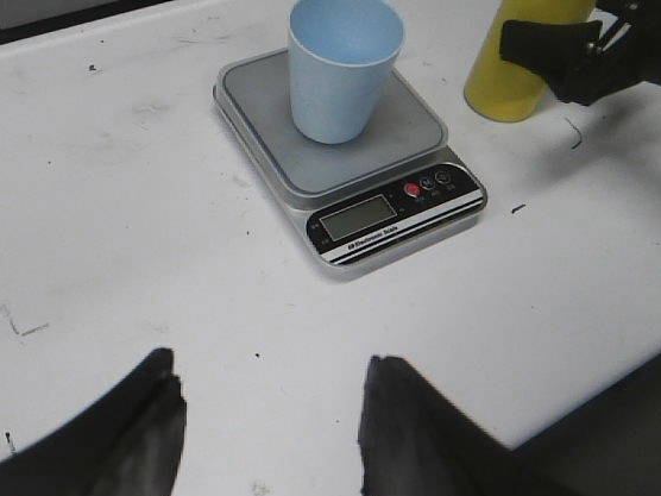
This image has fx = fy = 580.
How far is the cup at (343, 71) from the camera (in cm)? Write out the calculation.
Actual size ≈ 6.6 cm
Edge pixels: (289, 71), (390, 71)
Size in the image = 390 - 289 = 101 px
Distance from the camera = focal length × actual size / size in the image = 580 × 6.6 / 101 = 37.9 cm
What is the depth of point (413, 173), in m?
0.445
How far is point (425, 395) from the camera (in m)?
0.098
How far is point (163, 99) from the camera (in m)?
0.495
